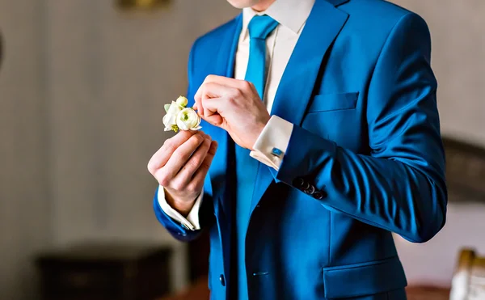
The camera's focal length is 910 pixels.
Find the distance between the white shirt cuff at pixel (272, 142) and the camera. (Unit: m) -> about 1.53 metres
